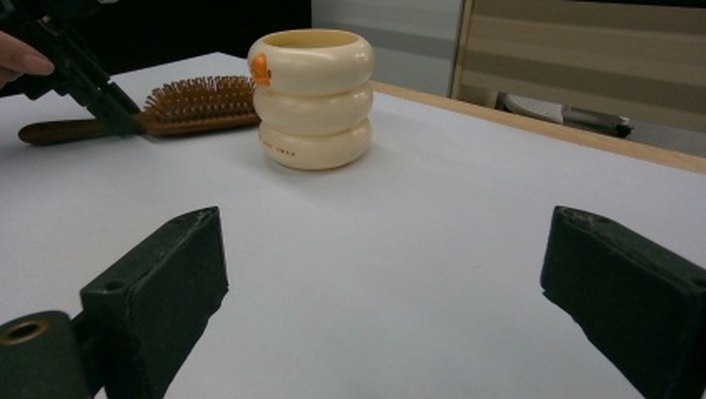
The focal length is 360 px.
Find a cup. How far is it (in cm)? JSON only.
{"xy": [312, 64], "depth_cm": 25.7}
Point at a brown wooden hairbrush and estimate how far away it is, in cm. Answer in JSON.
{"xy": [202, 103], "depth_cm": 36.4}
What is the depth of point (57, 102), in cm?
45.4
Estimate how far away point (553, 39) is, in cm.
121.2
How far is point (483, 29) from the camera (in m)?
1.33
